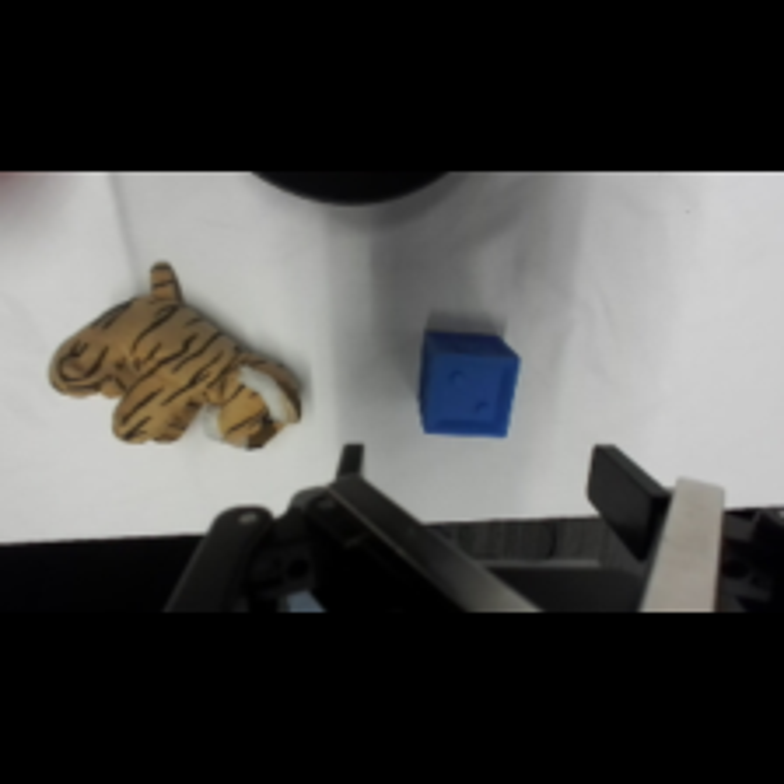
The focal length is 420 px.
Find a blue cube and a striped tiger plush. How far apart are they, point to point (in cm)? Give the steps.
Blue cube: at (470, 383), depth: about 25.9 cm
Striped tiger plush: at (166, 362), depth: about 24.4 cm
Gap across the image: about 17.9 cm
Depth gap = 25.9 - 24.4 = 1.5 cm
Straight-line distance = sqrt(gap across the image^2 + depth gap^2) = sqrt(17.9^2 + 1.5^2) = 18.0 cm
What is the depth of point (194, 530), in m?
0.344
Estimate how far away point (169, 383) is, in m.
0.244
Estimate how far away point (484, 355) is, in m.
0.259
